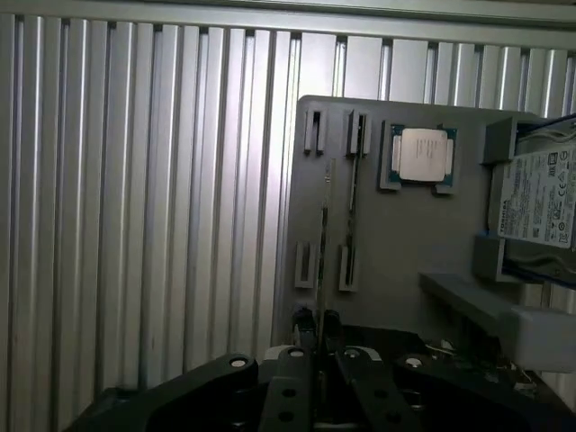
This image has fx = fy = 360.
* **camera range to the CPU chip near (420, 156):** 29 cm.
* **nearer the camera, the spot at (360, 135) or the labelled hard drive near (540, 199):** The labelled hard drive near (540, 199).
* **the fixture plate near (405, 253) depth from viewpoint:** 30 cm.
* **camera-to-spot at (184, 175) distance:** 31 cm.
